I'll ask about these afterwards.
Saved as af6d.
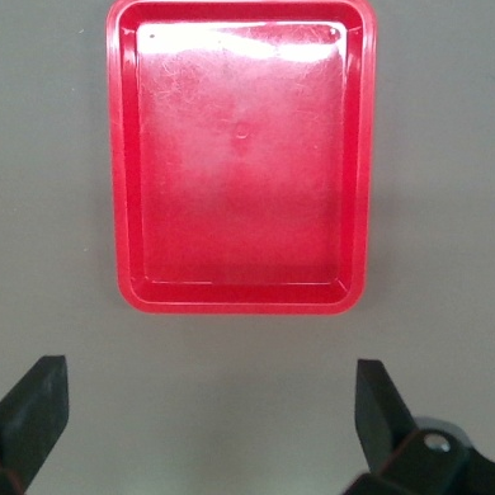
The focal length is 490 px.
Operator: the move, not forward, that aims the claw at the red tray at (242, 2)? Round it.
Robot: Shift it 1 cm right and 21 cm up.
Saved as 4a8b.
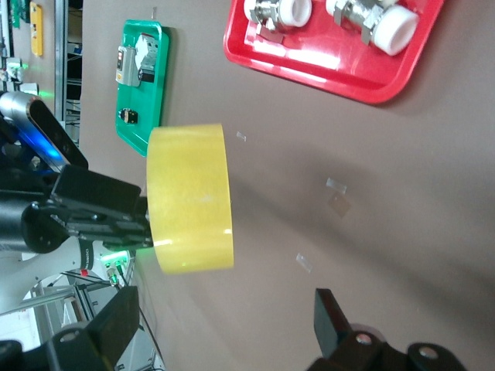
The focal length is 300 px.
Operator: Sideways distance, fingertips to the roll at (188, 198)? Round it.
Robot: 3 cm left, more or less.
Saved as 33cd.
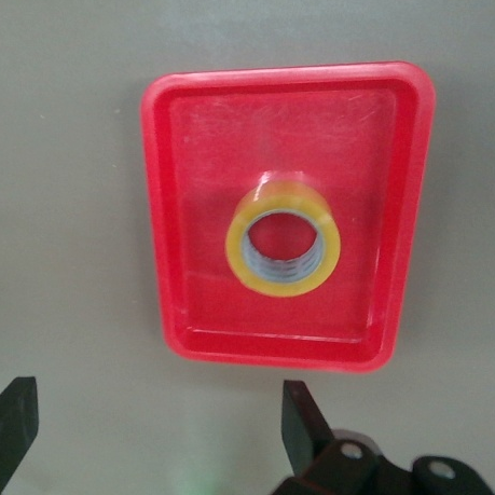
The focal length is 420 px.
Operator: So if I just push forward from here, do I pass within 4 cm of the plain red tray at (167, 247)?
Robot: yes
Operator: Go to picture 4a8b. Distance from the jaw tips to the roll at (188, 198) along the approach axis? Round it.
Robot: Roughly 6 cm.
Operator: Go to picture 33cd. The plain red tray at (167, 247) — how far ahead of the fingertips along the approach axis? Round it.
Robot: Close to 31 cm.
